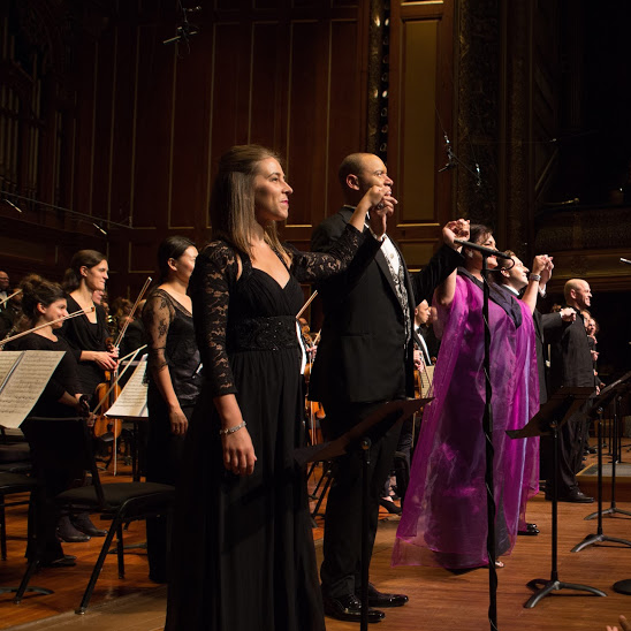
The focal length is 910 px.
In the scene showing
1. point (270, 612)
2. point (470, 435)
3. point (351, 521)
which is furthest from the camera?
point (470, 435)

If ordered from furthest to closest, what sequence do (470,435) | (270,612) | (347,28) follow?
(347,28), (470,435), (270,612)

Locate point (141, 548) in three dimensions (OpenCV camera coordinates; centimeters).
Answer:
(-87, 117, 453)

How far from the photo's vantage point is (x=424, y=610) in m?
3.15

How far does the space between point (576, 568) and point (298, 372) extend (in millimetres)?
2136

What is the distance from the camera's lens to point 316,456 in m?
2.18

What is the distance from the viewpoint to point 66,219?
37.7ft

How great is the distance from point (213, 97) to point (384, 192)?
945 centimetres

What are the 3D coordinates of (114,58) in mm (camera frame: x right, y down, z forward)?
(-2584, -3311, 11891)

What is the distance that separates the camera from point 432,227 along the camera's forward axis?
10499 mm

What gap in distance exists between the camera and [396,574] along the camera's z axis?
3788 mm

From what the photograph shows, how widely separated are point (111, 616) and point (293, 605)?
1.18 meters

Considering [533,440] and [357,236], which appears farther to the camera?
[533,440]

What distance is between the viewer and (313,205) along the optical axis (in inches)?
435

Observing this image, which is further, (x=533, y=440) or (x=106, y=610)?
(x=533, y=440)

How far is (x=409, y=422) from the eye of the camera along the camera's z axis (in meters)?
5.73

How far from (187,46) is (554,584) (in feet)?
31.4

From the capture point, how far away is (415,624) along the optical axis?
117 inches

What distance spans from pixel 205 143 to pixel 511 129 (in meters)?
3.80

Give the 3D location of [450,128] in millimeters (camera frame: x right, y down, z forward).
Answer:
(1561, -2156, 10489)

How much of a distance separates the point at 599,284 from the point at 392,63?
3.77 metres

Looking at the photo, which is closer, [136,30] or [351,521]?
[351,521]

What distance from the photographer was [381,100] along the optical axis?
1097 cm
